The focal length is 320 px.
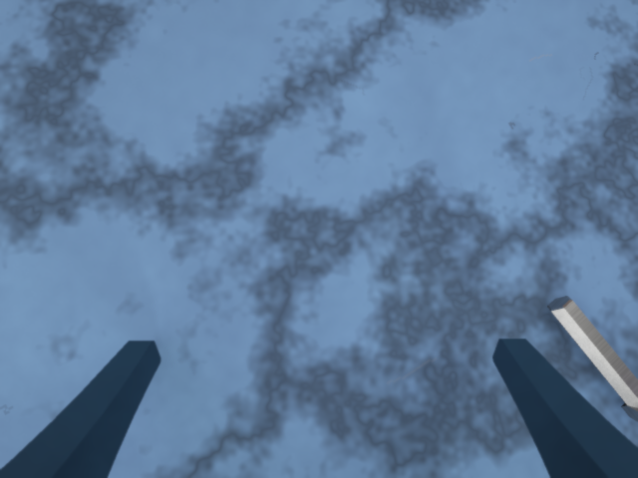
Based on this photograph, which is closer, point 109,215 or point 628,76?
point 109,215

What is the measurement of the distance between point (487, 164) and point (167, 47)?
0.431 ft

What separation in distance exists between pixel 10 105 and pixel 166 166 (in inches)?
2.37

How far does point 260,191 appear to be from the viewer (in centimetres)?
11.7

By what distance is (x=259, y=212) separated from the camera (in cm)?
11.6

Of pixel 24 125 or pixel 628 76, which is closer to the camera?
pixel 24 125

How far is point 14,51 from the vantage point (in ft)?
0.39

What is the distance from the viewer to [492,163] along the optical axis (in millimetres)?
125

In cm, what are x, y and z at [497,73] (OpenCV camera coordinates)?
(7.3, -6.8, 13.1)

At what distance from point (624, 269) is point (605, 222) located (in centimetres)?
1.9

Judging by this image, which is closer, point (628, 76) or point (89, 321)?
point (89, 321)

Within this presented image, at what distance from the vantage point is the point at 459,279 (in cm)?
11.8

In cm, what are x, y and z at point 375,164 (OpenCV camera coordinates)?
(2.1, -2.8, 12.2)

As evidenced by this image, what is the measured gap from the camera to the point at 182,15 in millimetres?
125

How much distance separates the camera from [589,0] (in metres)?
0.14

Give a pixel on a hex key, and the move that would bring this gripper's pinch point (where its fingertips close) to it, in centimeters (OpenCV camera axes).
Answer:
(598,352), offset (9.4, 0.4, 0.8)

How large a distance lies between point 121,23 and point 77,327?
113 mm

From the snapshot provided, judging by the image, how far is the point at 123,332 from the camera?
107 mm
